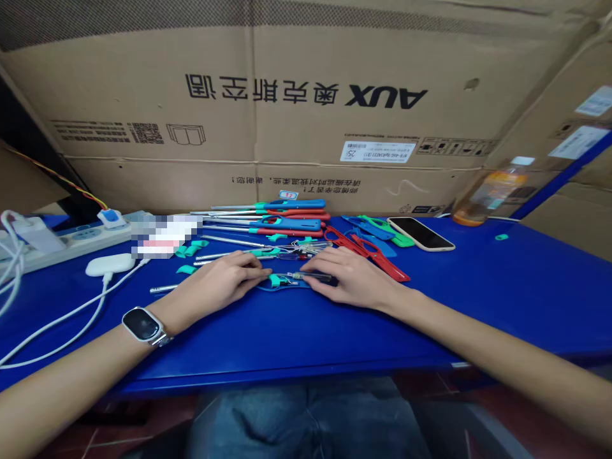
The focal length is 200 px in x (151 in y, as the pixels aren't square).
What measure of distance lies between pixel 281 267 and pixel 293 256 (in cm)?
3.6

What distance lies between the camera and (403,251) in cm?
43.0

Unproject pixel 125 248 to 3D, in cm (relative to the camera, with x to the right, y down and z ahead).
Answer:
(-32.8, 4.6, 34.2)

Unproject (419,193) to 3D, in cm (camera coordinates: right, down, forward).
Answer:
(27.6, -11.6, 53.3)

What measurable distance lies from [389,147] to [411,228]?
27.0 cm

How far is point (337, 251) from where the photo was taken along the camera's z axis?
0.30m

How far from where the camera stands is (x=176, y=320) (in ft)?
0.66

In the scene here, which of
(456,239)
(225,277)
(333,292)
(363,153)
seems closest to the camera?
(225,277)

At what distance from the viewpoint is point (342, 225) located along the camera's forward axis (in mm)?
503

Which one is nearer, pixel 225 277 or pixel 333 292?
pixel 225 277

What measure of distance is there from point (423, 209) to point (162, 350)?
2.130ft

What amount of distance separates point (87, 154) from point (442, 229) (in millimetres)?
803

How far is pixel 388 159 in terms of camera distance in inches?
17.35

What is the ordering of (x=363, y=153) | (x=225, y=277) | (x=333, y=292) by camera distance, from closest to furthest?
1. (x=225, y=277)
2. (x=333, y=292)
3. (x=363, y=153)

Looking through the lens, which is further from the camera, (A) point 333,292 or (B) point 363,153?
(B) point 363,153

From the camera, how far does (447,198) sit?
56.5 cm

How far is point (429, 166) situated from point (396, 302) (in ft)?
1.30

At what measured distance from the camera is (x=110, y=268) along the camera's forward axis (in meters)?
0.29

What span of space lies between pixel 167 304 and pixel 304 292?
0.17 meters

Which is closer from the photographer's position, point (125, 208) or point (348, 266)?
point (348, 266)

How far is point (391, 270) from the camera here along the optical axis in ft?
1.22

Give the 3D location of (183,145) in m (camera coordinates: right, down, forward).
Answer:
(-0.224, -0.203, 0.354)

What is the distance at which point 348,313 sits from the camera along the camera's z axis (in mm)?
279
